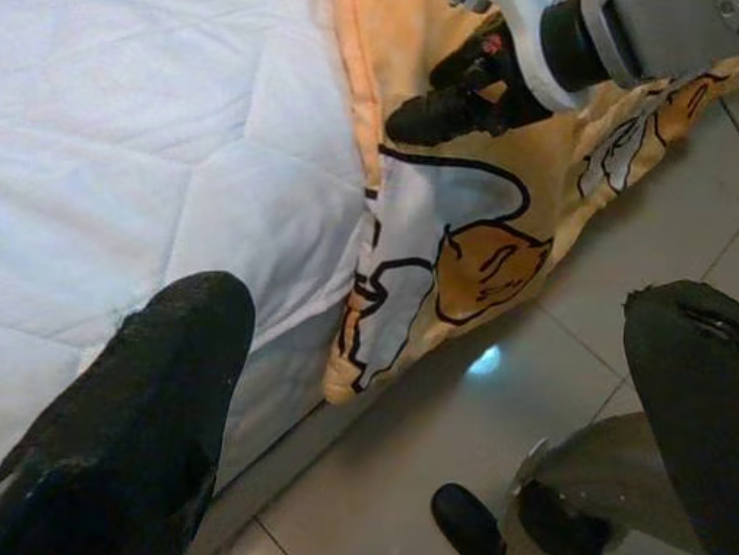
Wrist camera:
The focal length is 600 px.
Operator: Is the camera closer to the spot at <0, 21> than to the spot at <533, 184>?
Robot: Yep.
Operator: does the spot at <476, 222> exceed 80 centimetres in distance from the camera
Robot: Nope.
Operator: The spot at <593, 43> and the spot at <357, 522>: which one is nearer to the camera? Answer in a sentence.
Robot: Of the spot at <593, 43> and the spot at <357, 522>, the shallower in depth is the spot at <593, 43>.
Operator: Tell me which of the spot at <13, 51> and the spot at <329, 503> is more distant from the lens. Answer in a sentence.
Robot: Between the spot at <13, 51> and the spot at <329, 503>, the greater distance from the camera belongs to the spot at <329, 503>.
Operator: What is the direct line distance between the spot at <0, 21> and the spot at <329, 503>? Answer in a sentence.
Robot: The segment joining the spot at <0, 21> and the spot at <329, 503> has a length of 66.2 centimetres.
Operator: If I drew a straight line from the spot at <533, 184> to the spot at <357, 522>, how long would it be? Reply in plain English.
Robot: Straight-line distance, the spot at <533, 184> to the spot at <357, 522>: 54.0 centimetres.
